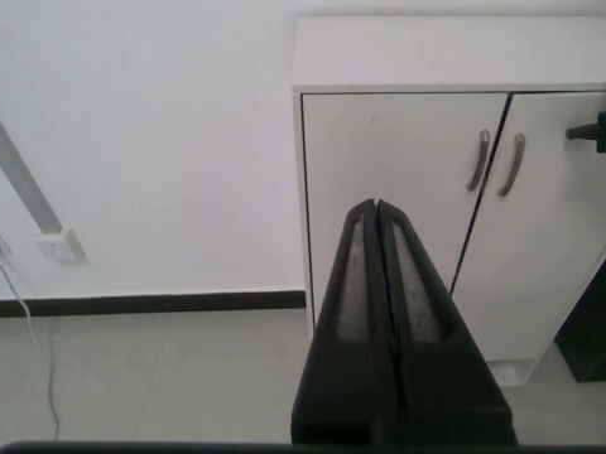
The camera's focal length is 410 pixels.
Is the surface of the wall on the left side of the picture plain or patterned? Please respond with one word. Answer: Plain
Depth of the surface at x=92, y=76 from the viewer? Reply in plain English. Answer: I'd estimate 82.4 cm.
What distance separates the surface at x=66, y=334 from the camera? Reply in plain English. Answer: The camera is 127.3 cm from the surface at x=66, y=334.
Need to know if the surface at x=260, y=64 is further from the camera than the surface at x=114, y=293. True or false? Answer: False.
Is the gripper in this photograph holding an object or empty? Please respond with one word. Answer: Empty
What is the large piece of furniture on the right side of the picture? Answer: It is a white cabinet with two doors.
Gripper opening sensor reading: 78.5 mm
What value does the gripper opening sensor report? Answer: The gripper opening sensor reports a value of 78.5 mm.
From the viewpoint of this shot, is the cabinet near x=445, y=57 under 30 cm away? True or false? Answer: False.
